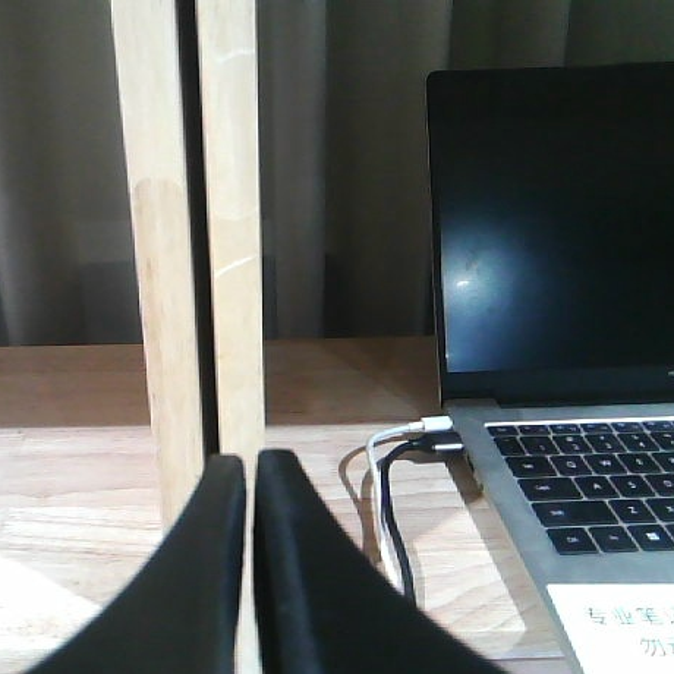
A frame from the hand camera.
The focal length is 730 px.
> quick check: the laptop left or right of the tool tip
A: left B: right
B
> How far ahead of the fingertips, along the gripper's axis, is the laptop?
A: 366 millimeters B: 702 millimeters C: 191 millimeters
A
